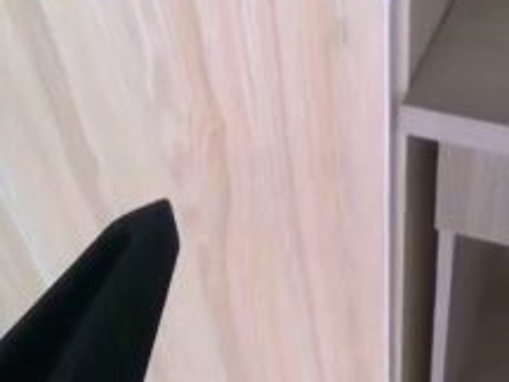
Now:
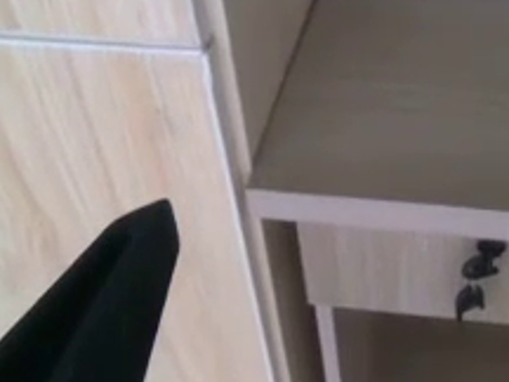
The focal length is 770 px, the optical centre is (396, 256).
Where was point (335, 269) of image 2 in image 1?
[466, 195]
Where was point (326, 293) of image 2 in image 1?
[452, 218]
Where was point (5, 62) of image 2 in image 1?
out of view
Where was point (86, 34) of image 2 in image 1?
out of view
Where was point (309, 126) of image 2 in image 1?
[463, 60]
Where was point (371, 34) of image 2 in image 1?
out of view
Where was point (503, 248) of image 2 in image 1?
out of view
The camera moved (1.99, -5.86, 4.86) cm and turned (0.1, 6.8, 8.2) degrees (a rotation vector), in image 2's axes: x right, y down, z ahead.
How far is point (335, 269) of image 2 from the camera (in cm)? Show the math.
Match in image 1: (466, 195)
Lens distortion: small
With the camera's turn undone = (466, 195) rotated by (-0.1, -6.8, -8.2) degrees = (365, 194)
Disparity in y = 194 − 269 = -75 px
Pixels from centre = 194 − 256 = -62 px
Depth = (focal length × move down − pixels from centre × move ahead) ÷ disparity = (770 × (-5.86) − (-62) × 4.86) ÷ (-75) = (-4512.2 − (-301.32)) ÷ (-75) = -4210.88 ÷ (-75) = 56.1 cm
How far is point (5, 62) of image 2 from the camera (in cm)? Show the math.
Match in image 1: out of view, so can't triangulate
Estimated depth ≈ 44.0 cm
